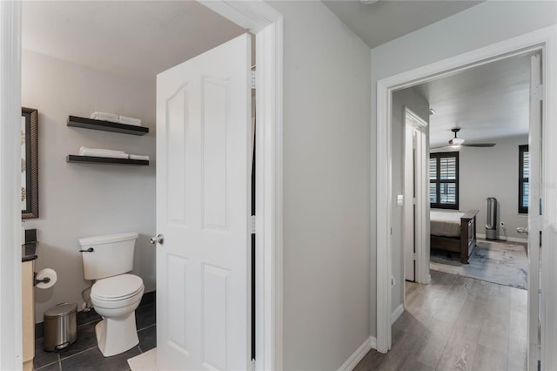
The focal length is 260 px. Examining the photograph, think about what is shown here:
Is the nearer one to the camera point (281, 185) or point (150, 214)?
point (281, 185)

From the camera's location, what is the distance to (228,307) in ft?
4.66

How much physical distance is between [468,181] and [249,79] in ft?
25.4

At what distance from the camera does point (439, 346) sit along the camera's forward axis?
2.19 meters

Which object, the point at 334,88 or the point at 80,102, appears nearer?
the point at 334,88

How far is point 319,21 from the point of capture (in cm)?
161

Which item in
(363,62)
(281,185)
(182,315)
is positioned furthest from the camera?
(363,62)

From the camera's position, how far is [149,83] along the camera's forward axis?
9.41 feet

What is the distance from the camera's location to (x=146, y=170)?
114 inches

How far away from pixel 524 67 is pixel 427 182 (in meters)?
1.58

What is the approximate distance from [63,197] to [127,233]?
0.64 metres

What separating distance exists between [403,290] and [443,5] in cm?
259

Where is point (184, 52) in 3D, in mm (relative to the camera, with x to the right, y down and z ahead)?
(-801, -1127, 2225)

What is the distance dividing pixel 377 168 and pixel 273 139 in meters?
1.16

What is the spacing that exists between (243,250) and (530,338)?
179cm

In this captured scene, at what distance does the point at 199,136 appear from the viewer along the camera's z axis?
61.3 inches

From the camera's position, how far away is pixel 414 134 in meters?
3.53

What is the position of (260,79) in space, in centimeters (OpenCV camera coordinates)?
(-9, -54, 135)

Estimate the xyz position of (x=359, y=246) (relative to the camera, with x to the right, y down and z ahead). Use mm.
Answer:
(631, 476, 2031)

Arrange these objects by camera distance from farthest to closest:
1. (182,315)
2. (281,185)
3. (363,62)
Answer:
(363,62) → (182,315) → (281,185)

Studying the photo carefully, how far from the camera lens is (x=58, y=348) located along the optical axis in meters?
2.06

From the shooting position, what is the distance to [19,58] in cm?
66

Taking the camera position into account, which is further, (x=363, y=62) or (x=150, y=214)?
(x=150, y=214)
